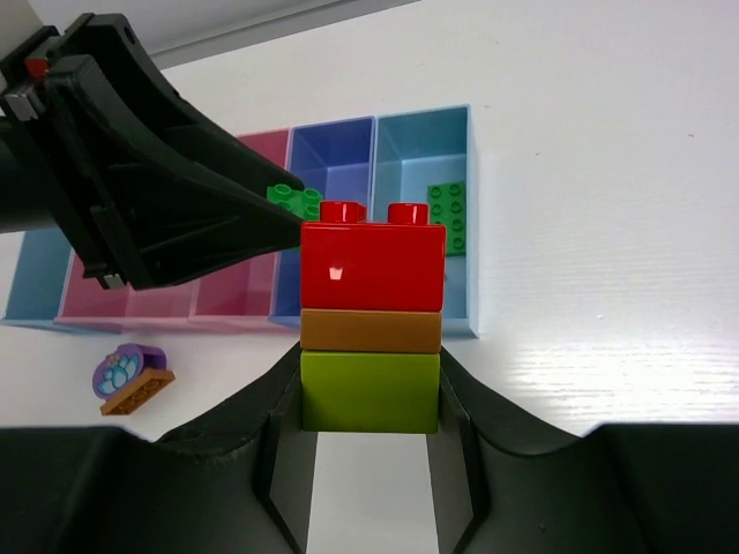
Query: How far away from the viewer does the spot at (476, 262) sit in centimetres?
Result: Approximately 36.0 centimetres.
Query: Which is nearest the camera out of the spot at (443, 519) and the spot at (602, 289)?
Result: Should be the spot at (443, 519).
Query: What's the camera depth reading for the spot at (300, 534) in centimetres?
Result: Close to 10.4 centimetres.
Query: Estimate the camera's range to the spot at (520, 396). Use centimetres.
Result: Roughly 34.4 centimetres.
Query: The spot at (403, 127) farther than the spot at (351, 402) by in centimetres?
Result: Just about 26.3 centimetres.
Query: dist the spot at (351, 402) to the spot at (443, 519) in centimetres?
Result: Estimated: 3.3 centimetres.
